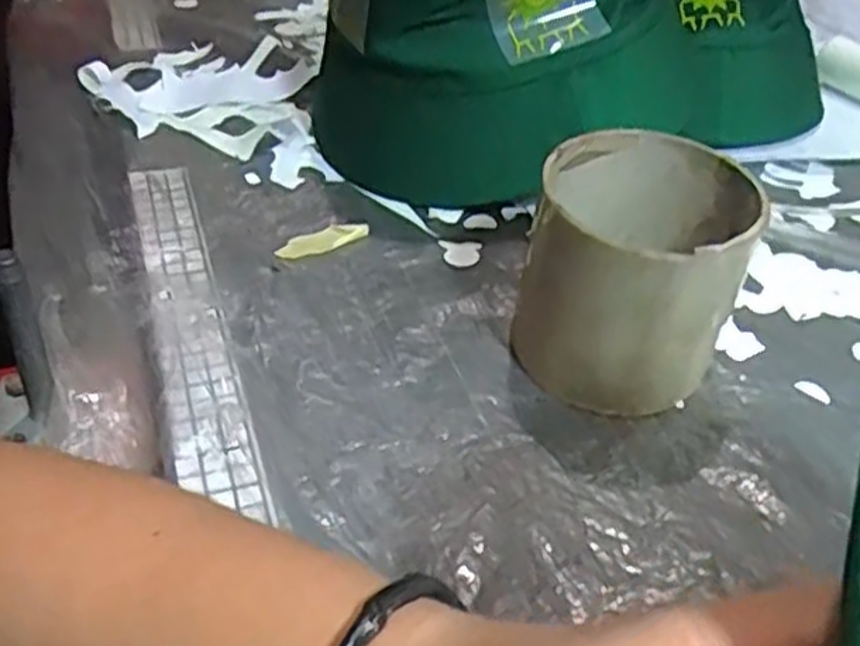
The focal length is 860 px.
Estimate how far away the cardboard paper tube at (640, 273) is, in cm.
36.7
